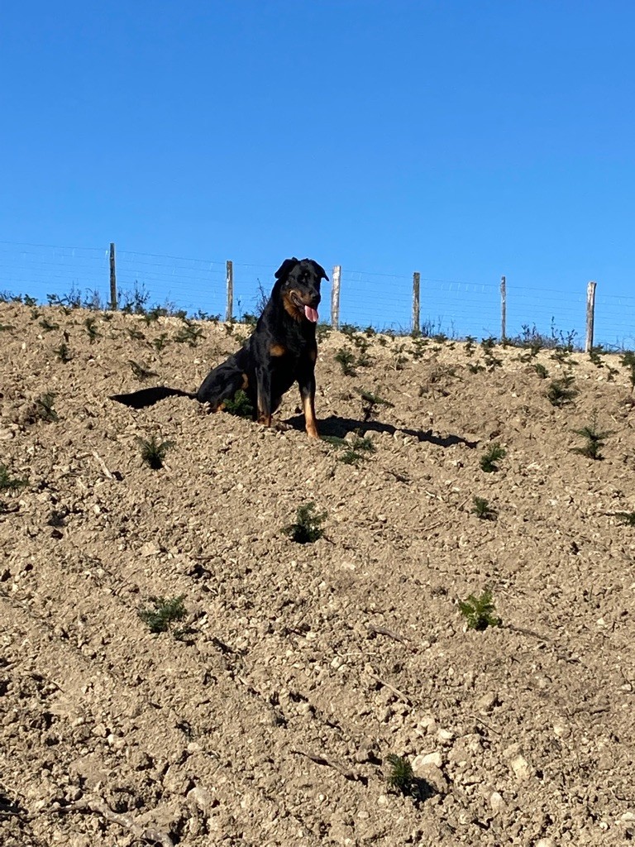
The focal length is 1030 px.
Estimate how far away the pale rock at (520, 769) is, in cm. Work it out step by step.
Endpoints: (513, 758), (528, 779)
Real size ≈ 11.2 cm
Size in the image = √((528 − 513)² + (779 − 758)²) = 26 px
Depth = focal length × real size / size in the image = 1030 × 11.2 / 26 = 443.7 cm
